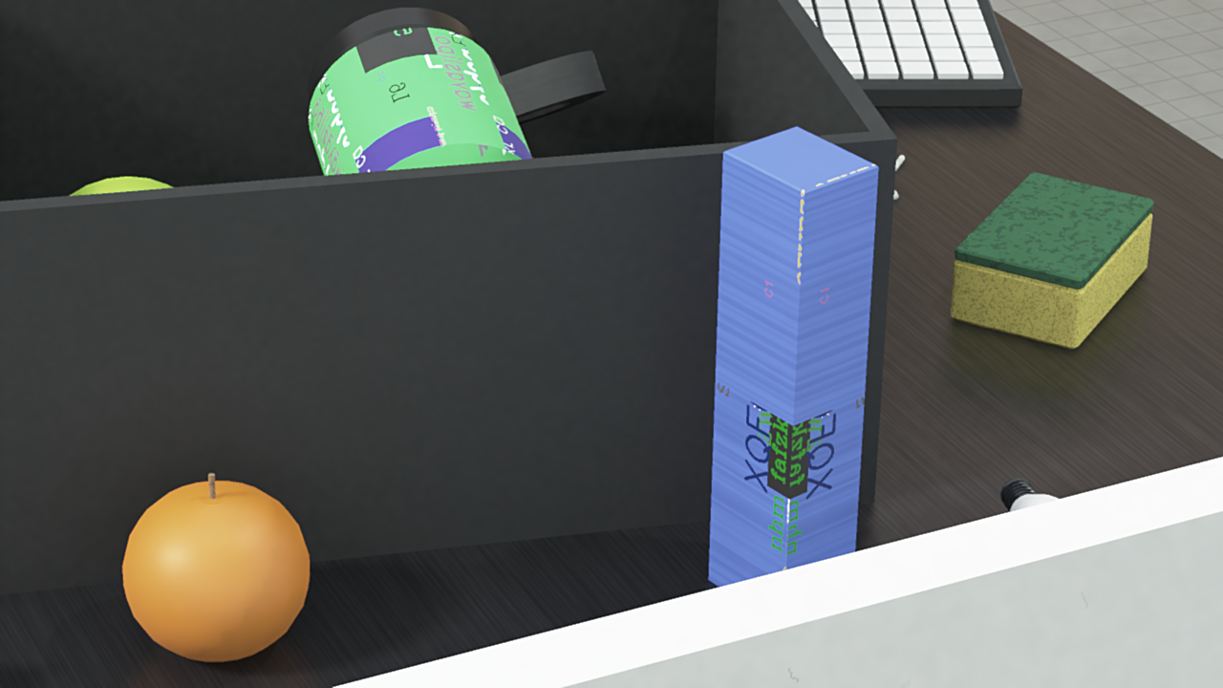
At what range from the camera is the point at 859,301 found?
118.6 cm

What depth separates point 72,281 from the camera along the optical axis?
119.0 centimetres

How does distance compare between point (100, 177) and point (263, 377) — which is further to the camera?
point (100, 177)

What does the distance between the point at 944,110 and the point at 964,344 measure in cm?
26.7

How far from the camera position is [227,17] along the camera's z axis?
142.2 cm

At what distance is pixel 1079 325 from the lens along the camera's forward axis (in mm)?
1436

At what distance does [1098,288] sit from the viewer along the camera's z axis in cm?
144.8

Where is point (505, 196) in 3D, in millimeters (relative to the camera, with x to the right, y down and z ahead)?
(-41, -58, 1213)

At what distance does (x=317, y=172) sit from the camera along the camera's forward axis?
1469 mm

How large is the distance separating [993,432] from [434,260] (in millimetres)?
293

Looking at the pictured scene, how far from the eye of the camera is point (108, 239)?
1185 mm

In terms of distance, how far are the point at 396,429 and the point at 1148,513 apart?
57.6cm

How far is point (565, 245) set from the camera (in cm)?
122.9

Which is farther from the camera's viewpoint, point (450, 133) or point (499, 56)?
point (499, 56)

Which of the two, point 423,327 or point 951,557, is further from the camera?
point 423,327

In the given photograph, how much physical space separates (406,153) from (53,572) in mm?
223

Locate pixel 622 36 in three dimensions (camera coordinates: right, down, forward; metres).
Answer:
(0.005, -0.145, 1.470)
